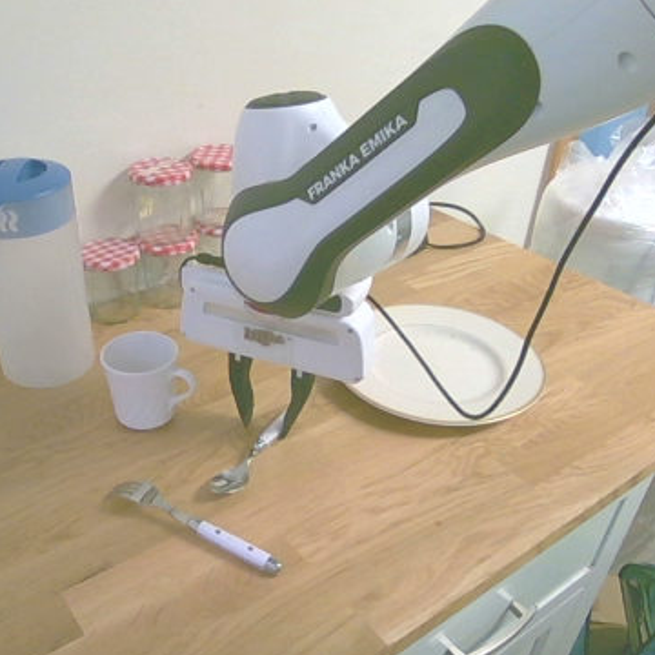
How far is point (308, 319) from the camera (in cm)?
65.6
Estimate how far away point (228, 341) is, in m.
0.725
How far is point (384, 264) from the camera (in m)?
0.553
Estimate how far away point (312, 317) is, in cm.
65.4
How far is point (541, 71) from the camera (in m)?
0.366
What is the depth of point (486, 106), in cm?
37.5
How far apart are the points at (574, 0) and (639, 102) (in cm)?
6.9
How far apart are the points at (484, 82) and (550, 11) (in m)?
0.044
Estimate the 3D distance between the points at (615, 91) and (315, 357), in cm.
36.0
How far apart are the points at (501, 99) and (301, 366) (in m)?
0.362
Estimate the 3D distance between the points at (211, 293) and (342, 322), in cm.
13.7
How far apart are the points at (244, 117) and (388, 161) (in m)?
0.202
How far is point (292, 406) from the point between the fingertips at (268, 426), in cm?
5.6
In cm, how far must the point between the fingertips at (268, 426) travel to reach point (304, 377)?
9.6
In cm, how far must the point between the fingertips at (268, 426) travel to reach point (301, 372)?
9.9
